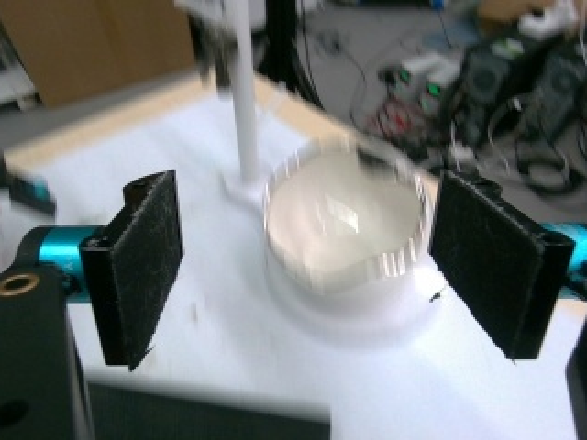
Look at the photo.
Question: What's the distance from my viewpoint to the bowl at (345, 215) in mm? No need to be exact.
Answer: 348 mm.

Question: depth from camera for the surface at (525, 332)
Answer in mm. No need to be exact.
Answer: 82 mm.

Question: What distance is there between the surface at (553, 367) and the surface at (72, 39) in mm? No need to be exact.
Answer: 1922 mm.

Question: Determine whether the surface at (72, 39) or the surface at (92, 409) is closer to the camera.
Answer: The surface at (92, 409).

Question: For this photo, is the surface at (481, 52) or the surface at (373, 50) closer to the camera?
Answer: The surface at (481, 52).

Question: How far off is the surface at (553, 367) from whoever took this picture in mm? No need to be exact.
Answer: 317 mm.

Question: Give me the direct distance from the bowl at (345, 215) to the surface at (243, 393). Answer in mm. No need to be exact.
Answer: 166 mm.

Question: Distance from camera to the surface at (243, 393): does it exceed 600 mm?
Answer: Nope.

